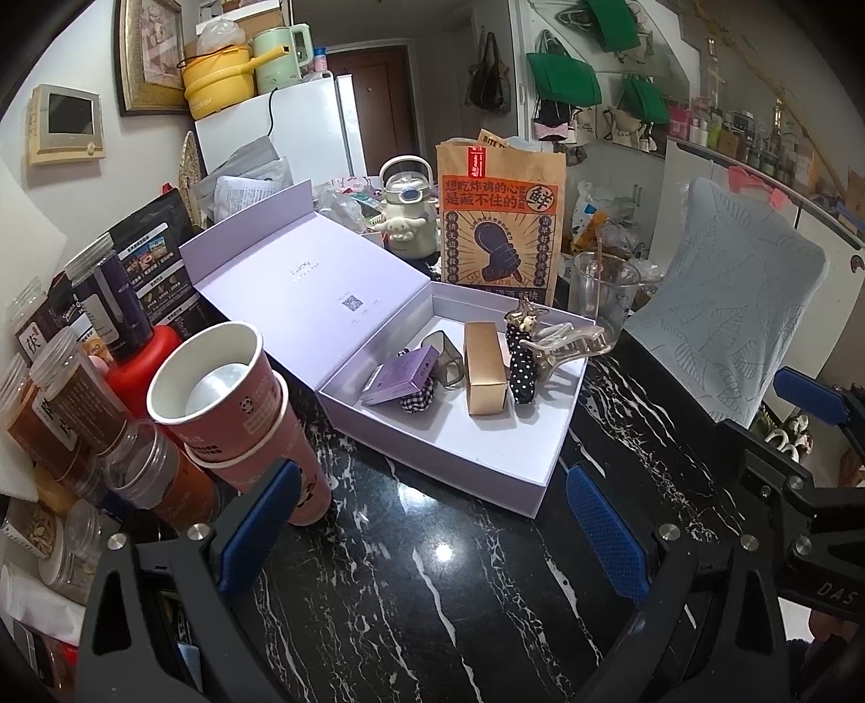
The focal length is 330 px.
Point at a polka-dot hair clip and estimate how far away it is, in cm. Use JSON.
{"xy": [522, 368], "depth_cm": 32.3}
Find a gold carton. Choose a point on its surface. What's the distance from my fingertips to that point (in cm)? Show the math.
Where the fingertips would meet: pixel (430, 452), depth ~ 13.1 cm
Gold carton: pixel (485, 368), depth ~ 31.9 cm
Ahead = object depth - fingertip depth = 31.9 - 13.1 = 18.8 cm
Right of the fingertips ~ 5.3 cm
Down from the fingertips ~ -3.2 cm
Straight-line distance = sqrt(ahead**2 + right**2 + down**2) = sqrt(18.8**2 + 5.3**2 + (-3.2)**2) = 19.8 cm
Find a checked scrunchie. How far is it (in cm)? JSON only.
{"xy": [417, 398], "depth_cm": 31.7}
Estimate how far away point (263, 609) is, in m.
0.20
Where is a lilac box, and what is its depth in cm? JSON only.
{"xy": [460, 460], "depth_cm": 24.4}
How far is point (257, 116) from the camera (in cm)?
67.0
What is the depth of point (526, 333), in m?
0.35
